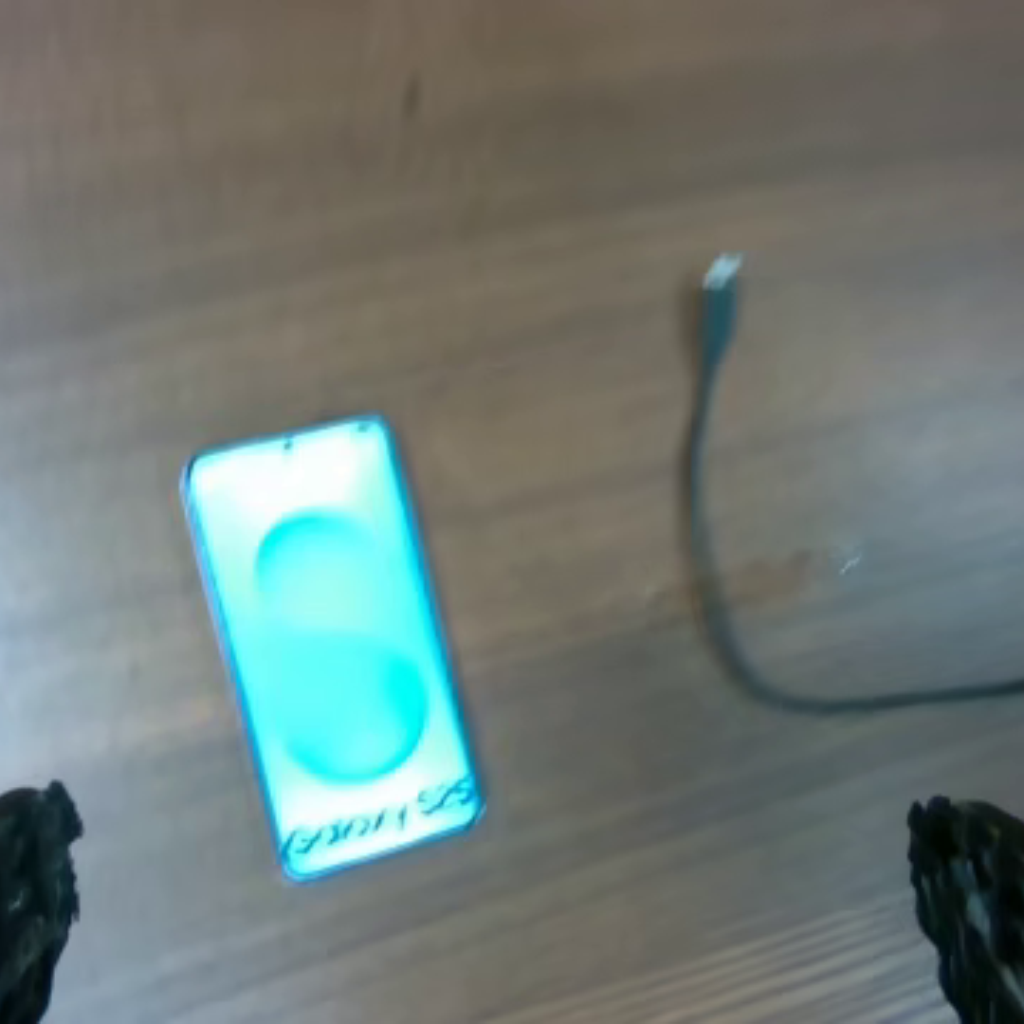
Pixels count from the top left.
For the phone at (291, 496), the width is 2.8 inches.
